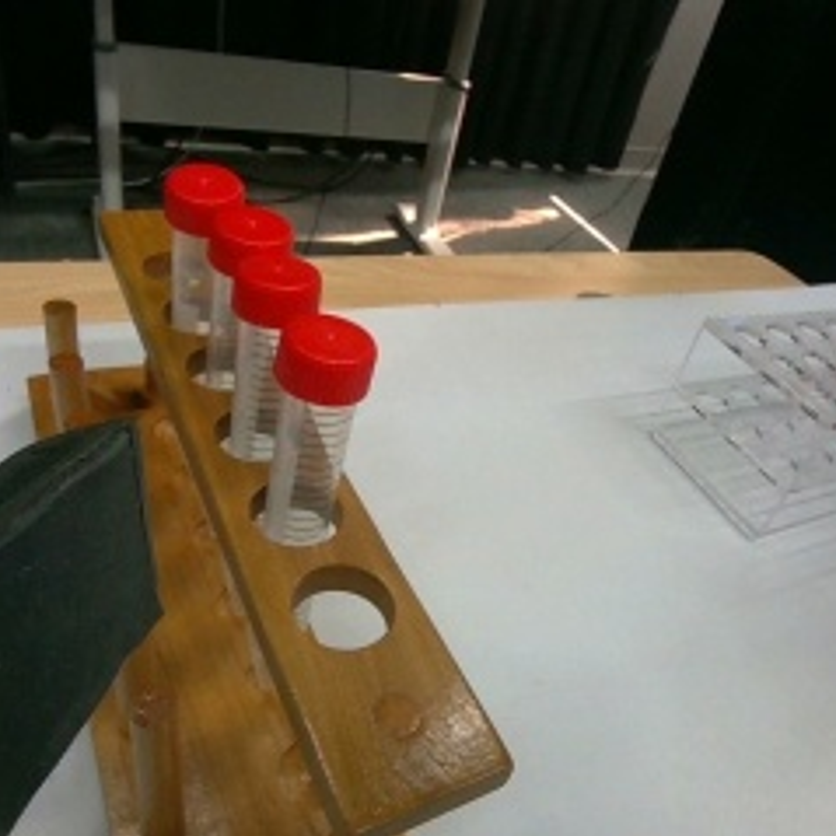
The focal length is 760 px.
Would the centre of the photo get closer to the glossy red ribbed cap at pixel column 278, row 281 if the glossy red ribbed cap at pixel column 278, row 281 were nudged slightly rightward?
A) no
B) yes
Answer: B) yes
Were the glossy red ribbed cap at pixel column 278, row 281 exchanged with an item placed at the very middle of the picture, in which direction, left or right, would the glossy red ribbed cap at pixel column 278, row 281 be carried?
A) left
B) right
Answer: B) right
